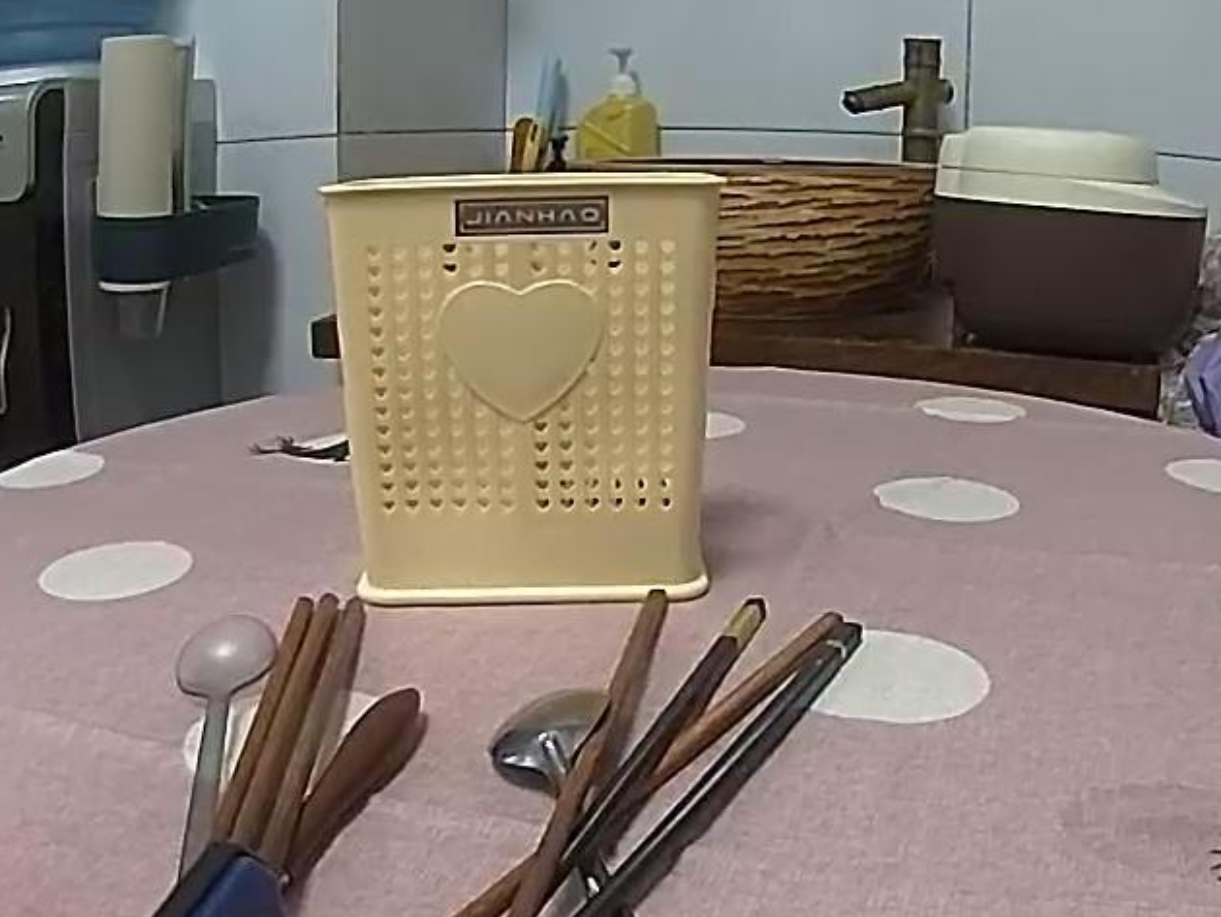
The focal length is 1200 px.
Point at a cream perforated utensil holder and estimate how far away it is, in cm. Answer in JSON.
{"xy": [524, 328], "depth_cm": 40.3}
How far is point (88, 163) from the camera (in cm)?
93.4
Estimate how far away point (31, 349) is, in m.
0.942
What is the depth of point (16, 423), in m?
0.979
